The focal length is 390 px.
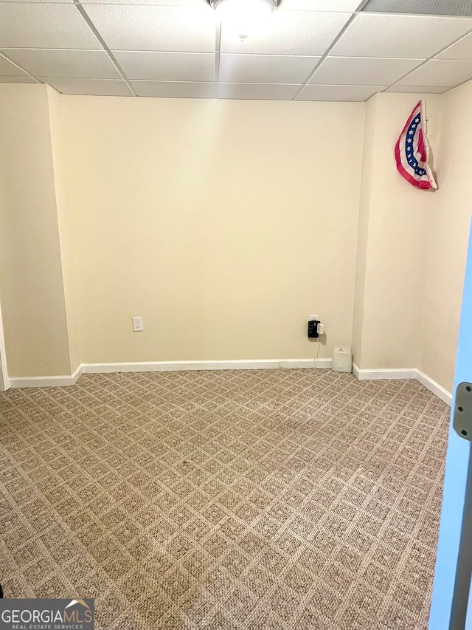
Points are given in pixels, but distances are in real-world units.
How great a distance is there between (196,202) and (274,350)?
1.45m

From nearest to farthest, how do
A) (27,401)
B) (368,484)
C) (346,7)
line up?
1. (346,7)
2. (368,484)
3. (27,401)

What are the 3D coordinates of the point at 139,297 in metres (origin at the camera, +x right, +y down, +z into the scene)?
(-0.83, -0.15, 3.34)

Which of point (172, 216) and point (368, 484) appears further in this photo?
point (172, 216)

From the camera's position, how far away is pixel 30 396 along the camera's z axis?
306cm

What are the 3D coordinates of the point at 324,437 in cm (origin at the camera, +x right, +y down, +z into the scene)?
(56, 78, 247)

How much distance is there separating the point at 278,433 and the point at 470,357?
1.96 meters

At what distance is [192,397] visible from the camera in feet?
9.82

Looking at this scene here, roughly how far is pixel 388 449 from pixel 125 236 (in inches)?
98.2

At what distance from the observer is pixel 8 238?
2.95 meters

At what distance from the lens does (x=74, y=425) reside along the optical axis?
262 cm

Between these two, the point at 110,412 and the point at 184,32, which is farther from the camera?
the point at 110,412

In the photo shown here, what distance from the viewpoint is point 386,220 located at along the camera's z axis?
308cm

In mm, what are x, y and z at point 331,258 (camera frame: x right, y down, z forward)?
(823, -489, 3359)

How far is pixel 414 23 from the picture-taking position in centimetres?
183

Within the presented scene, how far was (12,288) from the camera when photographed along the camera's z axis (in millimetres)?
3037

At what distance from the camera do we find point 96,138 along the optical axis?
3.03 m

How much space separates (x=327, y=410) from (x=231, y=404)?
69 cm

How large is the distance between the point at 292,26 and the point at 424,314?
7.56 feet

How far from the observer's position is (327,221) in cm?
329

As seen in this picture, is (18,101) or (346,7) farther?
(18,101)

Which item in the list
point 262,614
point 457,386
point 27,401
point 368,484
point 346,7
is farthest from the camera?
point 27,401

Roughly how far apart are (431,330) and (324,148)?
5.56 ft
